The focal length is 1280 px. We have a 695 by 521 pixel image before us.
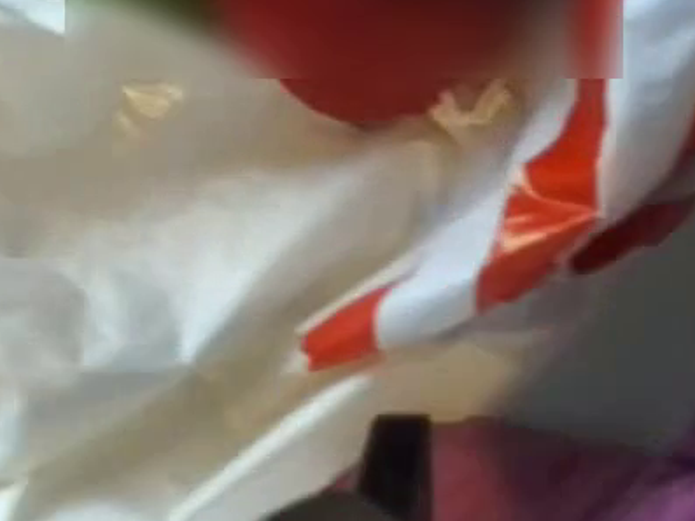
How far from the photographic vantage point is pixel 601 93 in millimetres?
246

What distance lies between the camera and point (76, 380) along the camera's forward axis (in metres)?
0.314

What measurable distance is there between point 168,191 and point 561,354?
4.60 inches

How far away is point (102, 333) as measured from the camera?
0.310 meters

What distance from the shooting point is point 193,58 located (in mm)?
296

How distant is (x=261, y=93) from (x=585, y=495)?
138 millimetres

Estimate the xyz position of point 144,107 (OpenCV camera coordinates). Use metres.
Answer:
(-0.045, -0.035, 0.303)

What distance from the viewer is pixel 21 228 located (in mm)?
317

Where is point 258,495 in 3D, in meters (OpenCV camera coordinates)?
(-0.028, 0.075, 0.418)

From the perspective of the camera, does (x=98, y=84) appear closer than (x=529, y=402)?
Yes

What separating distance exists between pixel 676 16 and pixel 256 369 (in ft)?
0.446

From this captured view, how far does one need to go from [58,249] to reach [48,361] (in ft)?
0.087

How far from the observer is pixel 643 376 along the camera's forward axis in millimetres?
345

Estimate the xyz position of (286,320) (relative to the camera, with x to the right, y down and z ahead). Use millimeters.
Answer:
(-13, 14, 297)

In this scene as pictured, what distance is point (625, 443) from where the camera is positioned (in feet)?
1.164

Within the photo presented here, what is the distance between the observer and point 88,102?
0.303m

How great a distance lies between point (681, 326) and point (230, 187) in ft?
0.408

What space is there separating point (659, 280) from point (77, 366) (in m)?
0.147

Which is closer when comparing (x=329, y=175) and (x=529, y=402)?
(x=329, y=175)

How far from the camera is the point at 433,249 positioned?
11.14 inches
